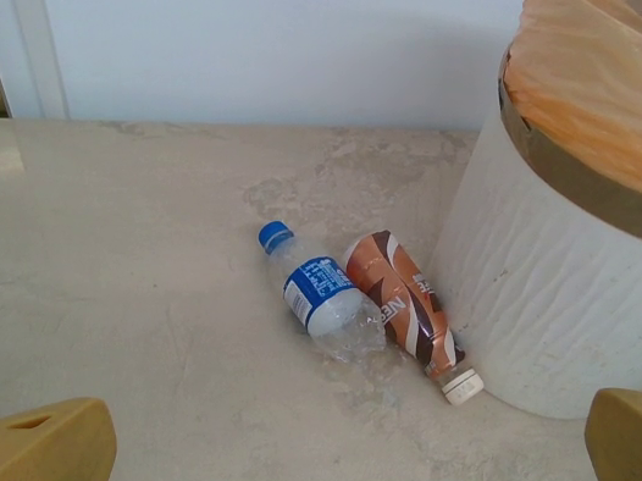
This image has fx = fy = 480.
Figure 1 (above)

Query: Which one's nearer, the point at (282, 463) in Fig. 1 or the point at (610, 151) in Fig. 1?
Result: The point at (610, 151) in Fig. 1
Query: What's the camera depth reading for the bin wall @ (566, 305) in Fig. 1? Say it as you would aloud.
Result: Three hundred ten millimetres
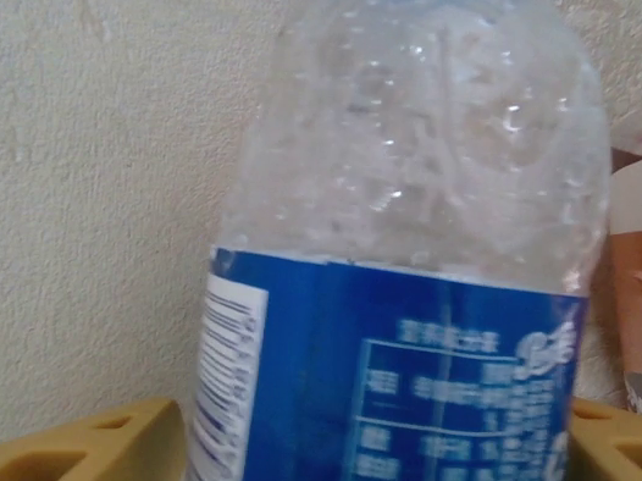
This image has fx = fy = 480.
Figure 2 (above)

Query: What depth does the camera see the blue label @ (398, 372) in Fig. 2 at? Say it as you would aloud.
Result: Fifty-four millimetres
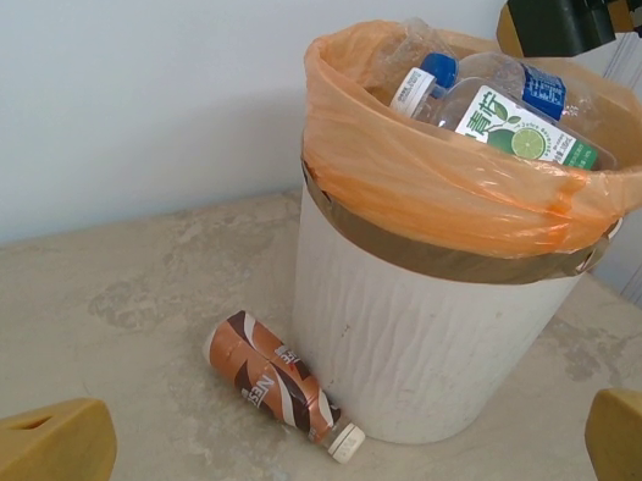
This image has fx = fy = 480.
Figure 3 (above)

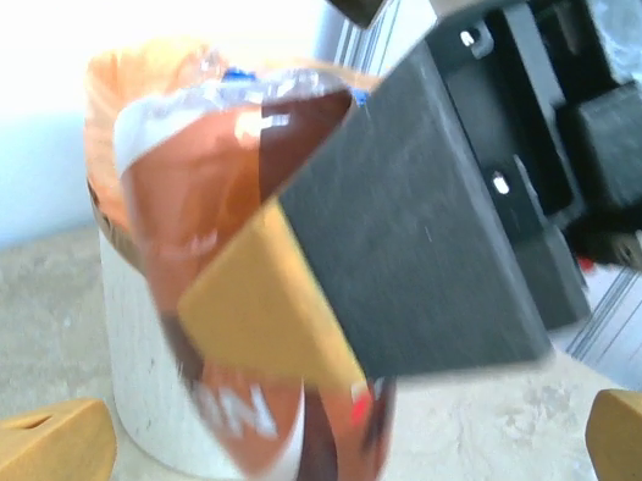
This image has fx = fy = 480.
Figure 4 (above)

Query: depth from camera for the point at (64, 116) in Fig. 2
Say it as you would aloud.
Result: Ninety-one millimetres
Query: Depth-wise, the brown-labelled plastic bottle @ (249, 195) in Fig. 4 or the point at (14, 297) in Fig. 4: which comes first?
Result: The brown-labelled plastic bottle @ (249, 195) in Fig. 4
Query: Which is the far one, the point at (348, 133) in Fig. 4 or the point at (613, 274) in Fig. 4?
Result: The point at (613, 274) in Fig. 4
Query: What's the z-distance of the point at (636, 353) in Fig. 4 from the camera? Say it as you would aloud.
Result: Six hundred seventy-nine millimetres
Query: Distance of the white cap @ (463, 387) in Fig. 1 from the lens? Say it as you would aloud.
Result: Three hundred eighty millimetres
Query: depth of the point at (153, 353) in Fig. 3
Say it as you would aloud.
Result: Four hundred seventy-eight millimetres
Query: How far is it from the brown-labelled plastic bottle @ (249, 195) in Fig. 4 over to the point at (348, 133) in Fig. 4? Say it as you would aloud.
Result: Twenty-seven millimetres
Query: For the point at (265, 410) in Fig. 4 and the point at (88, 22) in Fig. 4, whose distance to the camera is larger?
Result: The point at (88, 22) in Fig. 4
